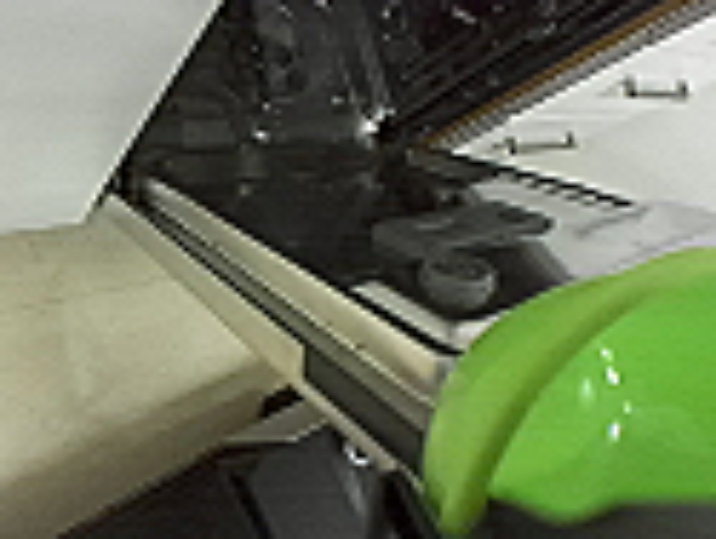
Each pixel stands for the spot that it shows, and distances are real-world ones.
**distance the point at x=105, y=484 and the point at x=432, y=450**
86.2 centimetres

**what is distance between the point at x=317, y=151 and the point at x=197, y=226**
49.8 centimetres

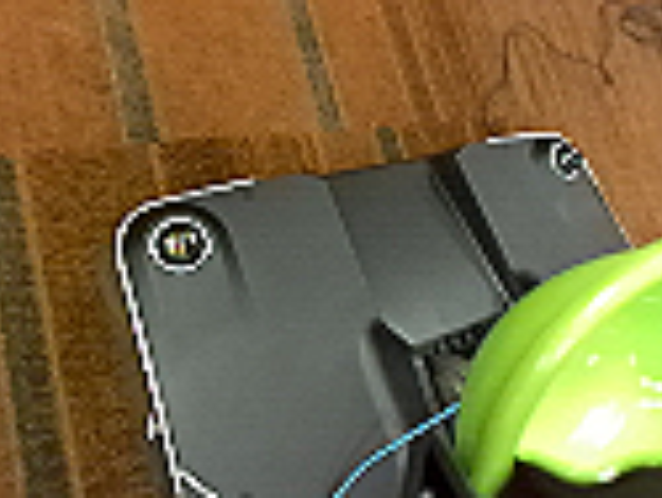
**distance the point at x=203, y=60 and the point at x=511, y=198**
56.5 centimetres

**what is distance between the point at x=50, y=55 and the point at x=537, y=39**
107.2 centimetres

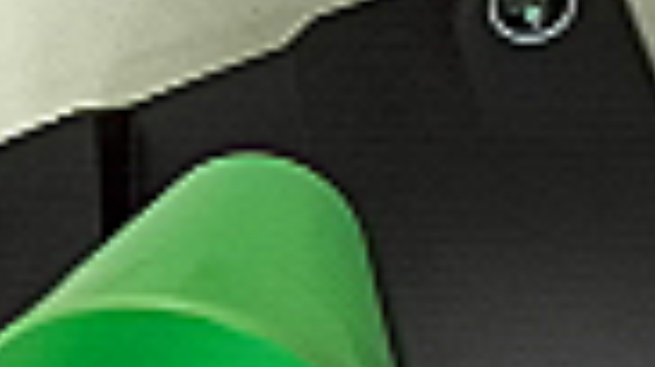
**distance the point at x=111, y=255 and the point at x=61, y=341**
2.2 centimetres

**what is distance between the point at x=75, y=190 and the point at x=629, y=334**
42.3 centimetres

